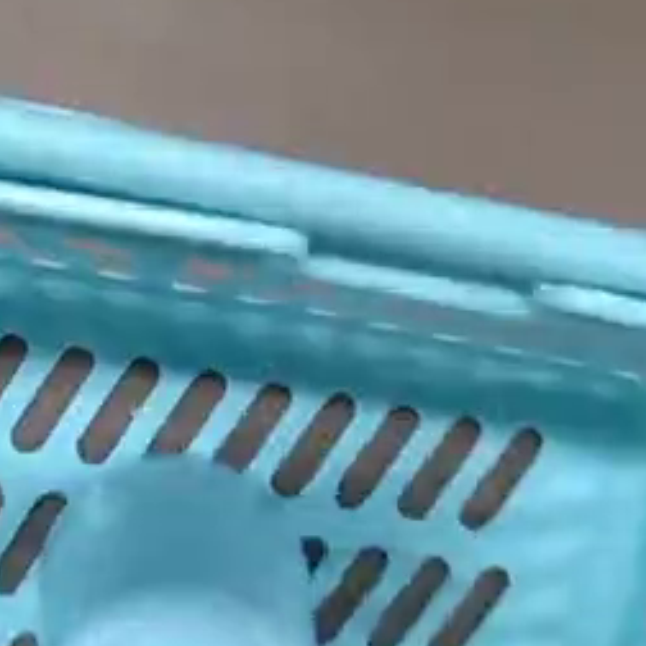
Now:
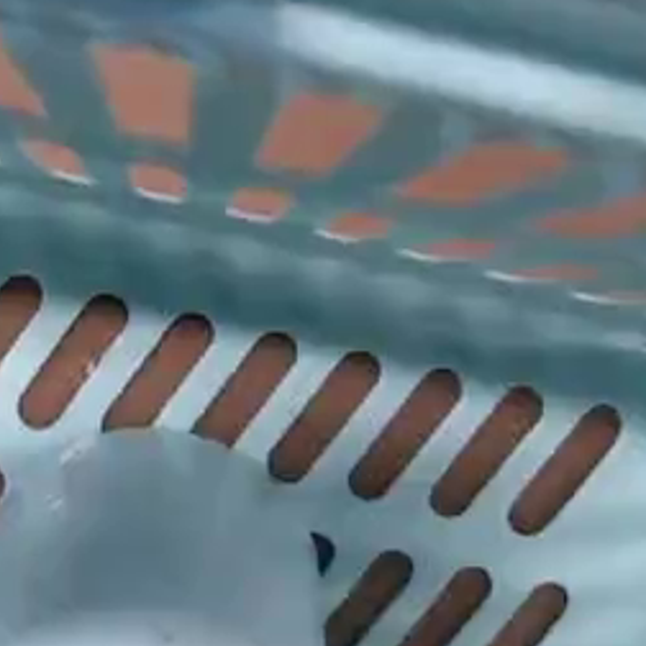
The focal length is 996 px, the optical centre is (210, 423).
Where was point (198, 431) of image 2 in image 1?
[218, 460]
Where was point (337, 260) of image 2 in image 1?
[321, 326]
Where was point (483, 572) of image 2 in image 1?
[442, 561]
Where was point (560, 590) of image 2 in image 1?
[502, 573]
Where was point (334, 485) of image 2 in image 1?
[324, 499]
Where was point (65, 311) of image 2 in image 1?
[111, 373]
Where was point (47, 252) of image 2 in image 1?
[96, 327]
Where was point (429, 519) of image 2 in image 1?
[399, 521]
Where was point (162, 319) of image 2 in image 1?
[187, 376]
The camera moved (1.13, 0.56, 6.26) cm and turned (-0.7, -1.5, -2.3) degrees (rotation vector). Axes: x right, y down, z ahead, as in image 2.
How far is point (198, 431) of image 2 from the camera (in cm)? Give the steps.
In image 1: (218, 460)
Lens distortion: small
Without the rotation = (218, 460) rotated by (0.7, 1.5, 2.3) degrees = (243, 449)
Shift in x = 243 − 198 = 45 px
Pixels from centre = 243 − 210 = 33 px
Depth = (focal length × move right − pixels from centre × move ahead) ÷ shift = (996 × 1.13 − 33 × 6.26) ÷ 45 = (1125.48 − 206.58) ÷ 45 = 918.9 ÷ 45 = 20.4 cm
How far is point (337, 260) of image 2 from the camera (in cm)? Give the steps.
In image 1: (321, 326)
Lens distortion: small
Without the rotation = (321, 326) rotated by (0.7, 1.5, 2.3) degrees = (352, 318)
Shift in y = 318 − 260 = 58 px
Pixels from centre = 318 − 423 = -105 px
Depth = (focal length × move down − pixels from centre × move ahead) ÷ shift = (996 × 0.56 − (-105) × 6.26) ÷ 58 = (557.76 − (-657.3)) ÷ 58 = 1215.06 ÷ 58 = 20.9 cm
